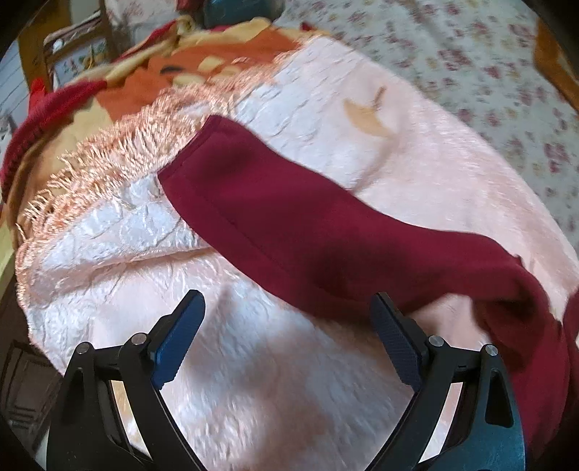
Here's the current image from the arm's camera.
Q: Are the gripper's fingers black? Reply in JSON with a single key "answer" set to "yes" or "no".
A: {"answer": "yes"}
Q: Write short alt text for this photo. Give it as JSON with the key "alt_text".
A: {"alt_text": "Black gripper fingers above a dark red cloth lying on pale, flower-patterned bedding"}
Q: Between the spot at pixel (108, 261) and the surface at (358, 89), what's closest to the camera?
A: The spot at pixel (108, 261) is nearer.
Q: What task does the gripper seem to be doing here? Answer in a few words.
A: Handling a dark red cloth
